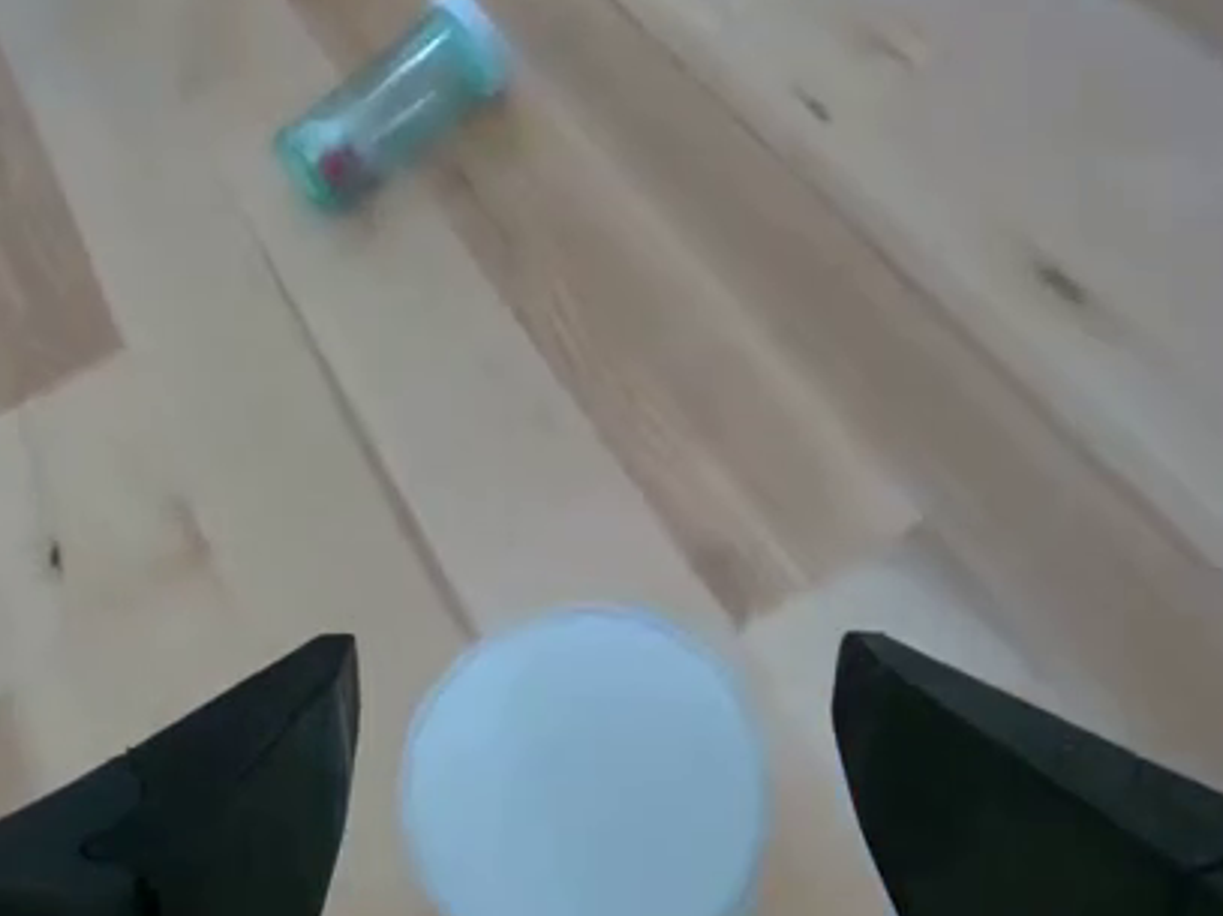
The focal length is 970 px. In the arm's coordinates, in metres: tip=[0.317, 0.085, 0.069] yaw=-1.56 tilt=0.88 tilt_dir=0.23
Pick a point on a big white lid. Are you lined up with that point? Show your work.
Big white lid: at (584, 791)
Going straight down, the gripper lands at: (628, 714)
Offset right in the image ≈ -0.006 m
Offset up in the image ≈ -0.010 m
Image right, in the arm's axes = (cos(yaw), sin(yaw)) = (cos(-1.56), sin(-1.56)) = (0.011, -1.000)
Image up, in the arm's axes = (-sin(yaw), cos(yaw)) = (1.000, 0.011)
Move = offset right × image right + offset up × image up = -0.006 × (0.011, -1.000) + (-0.010) × (1.000, 0.011) = (-0.010, 0.006) m
Goal = tip + move = (0.317, 0.085) + (-0.010, 0.006) = (0.307, 0.091) m
Length of the move = √((-0.010)² + 0.006²) = 0.012 m
Lined up (within 0.02 m)? 0.012 < 0.02, so yes
